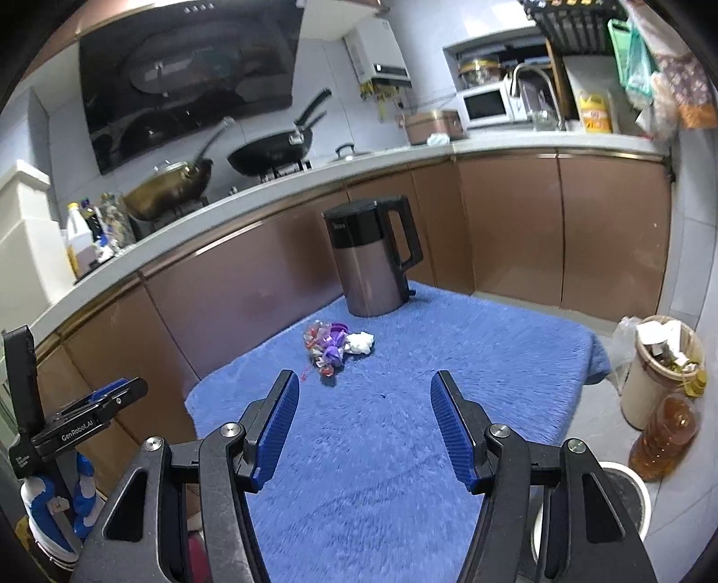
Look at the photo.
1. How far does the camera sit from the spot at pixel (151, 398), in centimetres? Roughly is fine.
About 47 cm
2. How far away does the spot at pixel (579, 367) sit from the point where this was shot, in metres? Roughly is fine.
About 0.31 m
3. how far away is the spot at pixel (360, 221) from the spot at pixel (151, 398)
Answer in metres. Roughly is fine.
About 0.62 m
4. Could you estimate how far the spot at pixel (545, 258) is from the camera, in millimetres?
About 936 mm
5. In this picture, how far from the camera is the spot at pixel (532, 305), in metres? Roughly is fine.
About 1.08 m
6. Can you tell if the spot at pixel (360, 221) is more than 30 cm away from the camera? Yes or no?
Yes
